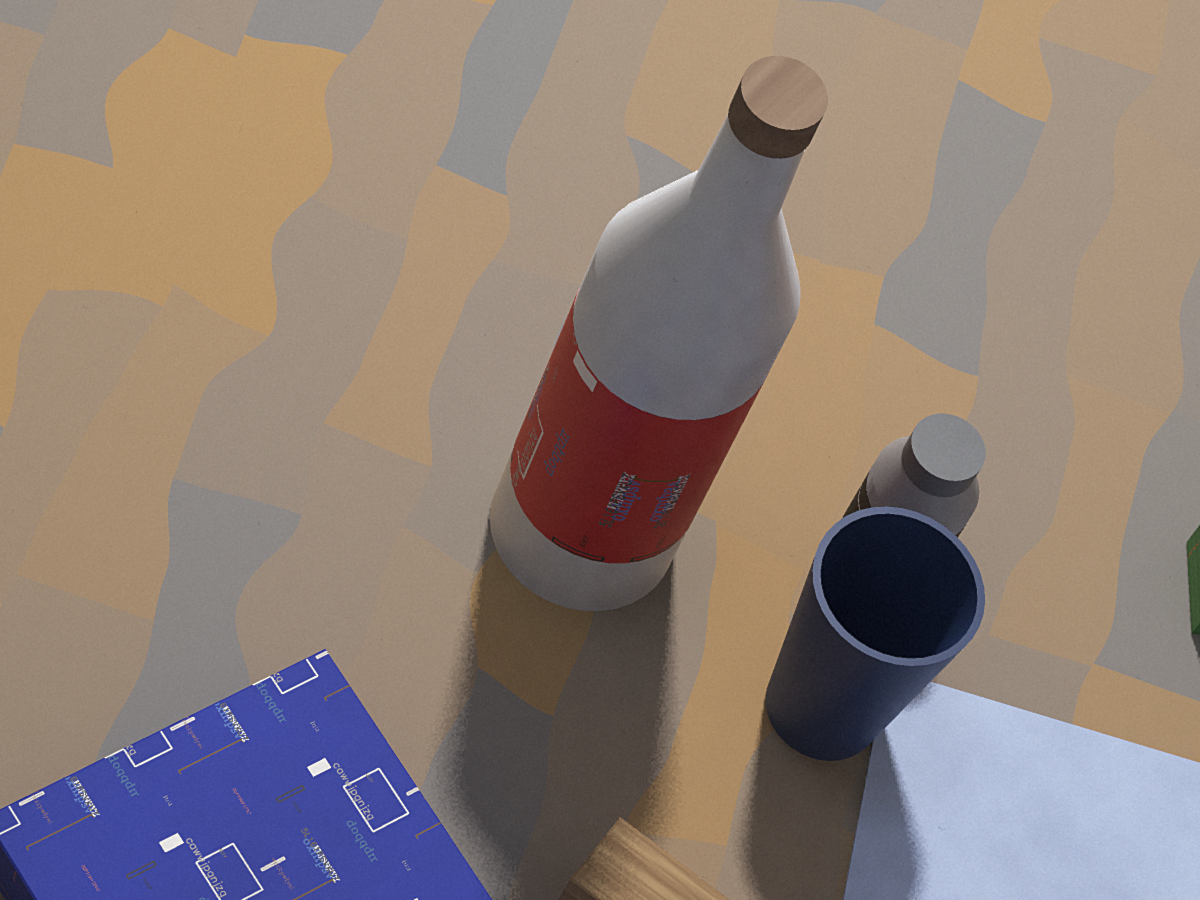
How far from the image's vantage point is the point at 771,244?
1.304 m

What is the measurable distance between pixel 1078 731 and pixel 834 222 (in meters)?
0.251

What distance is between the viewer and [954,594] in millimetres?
1419

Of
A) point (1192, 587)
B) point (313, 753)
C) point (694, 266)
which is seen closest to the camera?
point (694, 266)

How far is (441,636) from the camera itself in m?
1.460

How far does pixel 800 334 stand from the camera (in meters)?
1.572

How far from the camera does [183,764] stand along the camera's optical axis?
54.04 inches

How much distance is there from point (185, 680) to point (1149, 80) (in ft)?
1.783

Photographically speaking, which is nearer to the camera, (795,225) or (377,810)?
(377,810)

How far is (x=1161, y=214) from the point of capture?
1648 mm

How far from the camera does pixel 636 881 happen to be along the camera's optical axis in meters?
1.378

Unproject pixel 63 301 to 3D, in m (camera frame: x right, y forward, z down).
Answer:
(-0.214, 1.497, -0.059)

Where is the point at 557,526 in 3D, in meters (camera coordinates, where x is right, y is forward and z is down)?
(-0.016, 1.436, 0.029)

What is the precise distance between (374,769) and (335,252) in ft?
0.821

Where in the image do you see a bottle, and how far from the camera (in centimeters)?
(660,359), 132.5 centimeters

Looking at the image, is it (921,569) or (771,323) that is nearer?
(771,323)

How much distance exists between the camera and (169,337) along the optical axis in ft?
4.922

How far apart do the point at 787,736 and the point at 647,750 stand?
2.19 inches
